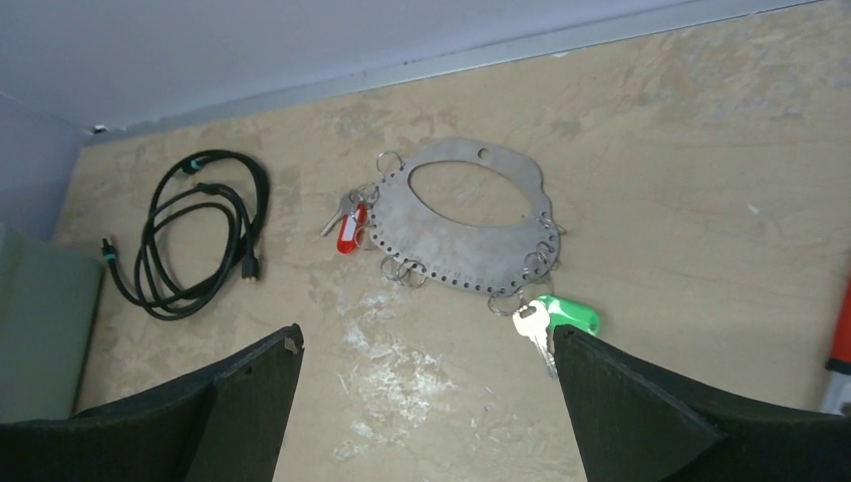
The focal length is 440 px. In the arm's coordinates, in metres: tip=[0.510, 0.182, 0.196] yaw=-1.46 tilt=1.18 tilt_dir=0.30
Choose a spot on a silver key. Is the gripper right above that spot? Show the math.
Silver key: pixel (530, 325)
Spot straight below the gripper: (536, 358)
Offset right in the picture ≈ -0.003 m
Offset up in the picture ≈ 0.022 m
Picture right, in the arm's axes = (cos(yaw), sin(yaw)) = (cos(-1.46), sin(-1.46)) = (0.111, -0.994)
Picture up, in the arm's axes = (-sin(yaw), cos(yaw)) = (0.994, 0.111)
Move = offset right × picture right + offset up × picture up = -0.003 × (0.111, -0.994) + 0.022 × (0.994, 0.111) = (0.022, 0.005) m
Target = tip + move = (0.510, 0.182) + (0.022, 0.005) = (0.532, 0.187) m
Length of the move = √(0.022² + 0.005²) = 0.023 m
Lined up (within 0.02 m)? 0.023 ≥ 0.02, so no
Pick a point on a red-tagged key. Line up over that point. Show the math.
Red-tagged key: pixel (349, 233)
Spot straight below the gripper: (536, 358)
Offset right in the picture ≈ -0.156 m
Offset up in the picture ≈ 0.112 m
Picture right, in the arm's axes = (cos(yaw), sin(yaw)) = (cos(-1.46), sin(-1.46)) = (0.111, -0.994)
Picture up, in the arm's axes = (-sin(yaw), cos(yaw)) = (0.994, 0.111)
Move = offset right × picture right + offset up × picture up = -0.156 × (0.111, -0.994) + 0.112 × (0.994, 0.111) = (0.094, 0.167) m
Target = tip + move = (0.510, 0.182) + (0.094, 0.167) = (0.604, 0.349) m
Length of the move = √(0.094² + 0.167²) = 0.192 m
Lined up already (within 0.02 m)? 0.192 ≥ 0.02, so no
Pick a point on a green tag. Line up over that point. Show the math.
Green tag: pixel (571, 313)
Spot straight below the gripper: (536, 358)
Offset right in the picture ≈ 0.027 m
Offset up in the picture ≈ 0.027 m
Picture right, in the arm's axes = (cos(yaw), sin(yaw)) = (cos(-1.46), sin(-1.46)) = (0.111, -0.994)
Picture up, in the arm's axes = (-sin(yaw), cos(yaw)) = (0.994, 0.111)
Move = offset right × picture right + offset up × picture up = 0.027 × (0.111, -0.994) + 0.027 × (0.994, 0.111) = (0.030, -0.024) m
Target = tip + move = (0.510, 0.182) + (0.030, -0.024) = (0.540, 0.158) m
Length of the move = √(0.030² + (-0.024)²) = 0.038 m
Lined up already (within 0.02 m)? 0.038 ≥ 0.02, so no
